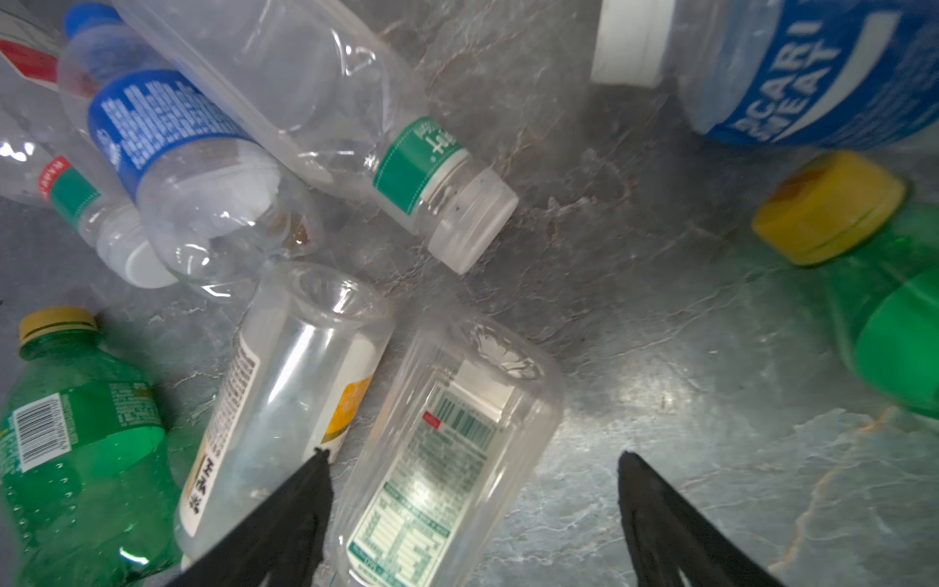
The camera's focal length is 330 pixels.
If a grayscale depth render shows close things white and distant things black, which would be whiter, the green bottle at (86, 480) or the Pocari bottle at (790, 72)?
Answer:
the Pocari bottle
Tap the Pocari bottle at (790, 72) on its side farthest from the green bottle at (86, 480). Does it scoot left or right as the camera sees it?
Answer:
left
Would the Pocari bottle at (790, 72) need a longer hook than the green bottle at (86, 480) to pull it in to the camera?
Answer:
no
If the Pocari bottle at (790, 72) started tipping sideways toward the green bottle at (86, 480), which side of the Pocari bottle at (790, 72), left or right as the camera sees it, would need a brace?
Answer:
left
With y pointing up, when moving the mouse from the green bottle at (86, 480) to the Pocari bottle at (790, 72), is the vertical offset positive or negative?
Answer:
positive
